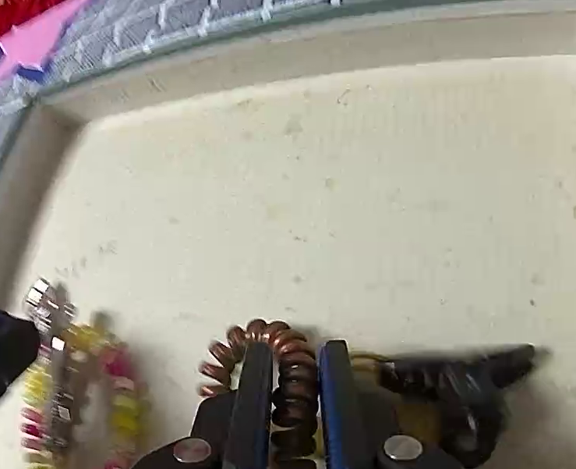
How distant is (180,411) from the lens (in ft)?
0.495

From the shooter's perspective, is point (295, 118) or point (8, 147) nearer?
point (295, 118)

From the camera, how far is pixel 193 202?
0.631 feet

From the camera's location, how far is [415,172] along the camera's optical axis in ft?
0.527

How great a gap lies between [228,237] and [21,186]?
14.0 cm

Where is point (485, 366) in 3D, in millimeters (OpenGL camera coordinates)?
(51, -34, -114)

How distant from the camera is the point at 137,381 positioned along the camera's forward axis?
0.532ft

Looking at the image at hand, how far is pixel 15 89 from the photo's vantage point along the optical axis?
338 mm

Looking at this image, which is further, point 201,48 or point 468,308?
point 201,48

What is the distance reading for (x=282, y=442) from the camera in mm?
111

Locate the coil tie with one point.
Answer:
[289,408]

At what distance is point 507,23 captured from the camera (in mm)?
153

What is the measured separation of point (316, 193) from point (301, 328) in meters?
0.050

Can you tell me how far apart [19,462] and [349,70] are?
0.221 meters

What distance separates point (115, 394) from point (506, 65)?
7.54 inches

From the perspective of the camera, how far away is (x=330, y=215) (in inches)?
6.50

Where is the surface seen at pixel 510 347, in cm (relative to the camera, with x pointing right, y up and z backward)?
(6.3, -3.2, -12.3)
